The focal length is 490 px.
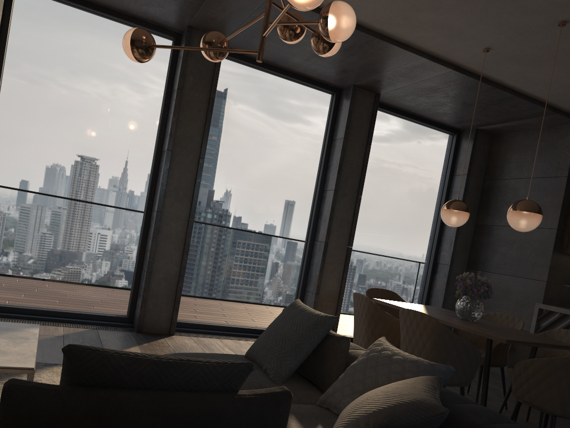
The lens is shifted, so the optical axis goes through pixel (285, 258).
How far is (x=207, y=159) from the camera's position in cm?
523

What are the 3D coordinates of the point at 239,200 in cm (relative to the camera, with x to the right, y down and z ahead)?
(-51, -64, 543)

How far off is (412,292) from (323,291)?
5.10ft

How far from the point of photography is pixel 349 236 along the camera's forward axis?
5.76m

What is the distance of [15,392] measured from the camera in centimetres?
117

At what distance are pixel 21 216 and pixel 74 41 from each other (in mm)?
1703

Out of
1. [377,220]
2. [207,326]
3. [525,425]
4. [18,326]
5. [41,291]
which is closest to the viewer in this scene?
[18,326]

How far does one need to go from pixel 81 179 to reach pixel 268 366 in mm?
3051

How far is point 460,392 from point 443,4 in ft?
9.19

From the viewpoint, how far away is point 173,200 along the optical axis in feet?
16.0

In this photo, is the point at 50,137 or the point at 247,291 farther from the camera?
the point at 247,291

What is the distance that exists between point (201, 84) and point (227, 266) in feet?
6.25

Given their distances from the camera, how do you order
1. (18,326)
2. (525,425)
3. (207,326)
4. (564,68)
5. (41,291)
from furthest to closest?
(207,326) > (41,291) > (564,68) > (525,425) > (18,326)

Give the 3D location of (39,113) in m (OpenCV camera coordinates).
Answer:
(-2.26, -1.34, 4.53)

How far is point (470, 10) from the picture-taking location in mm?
3643

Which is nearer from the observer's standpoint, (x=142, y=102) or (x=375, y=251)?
(x=142, y=102)

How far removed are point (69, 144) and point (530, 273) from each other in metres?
5.17

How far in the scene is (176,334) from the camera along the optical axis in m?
5.05

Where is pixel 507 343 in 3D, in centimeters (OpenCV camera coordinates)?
(143, 54, 315)

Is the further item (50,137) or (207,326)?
(207,326)

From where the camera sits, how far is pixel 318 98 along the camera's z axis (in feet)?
18.7

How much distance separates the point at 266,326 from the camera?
18.8ft

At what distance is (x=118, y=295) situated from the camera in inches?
197
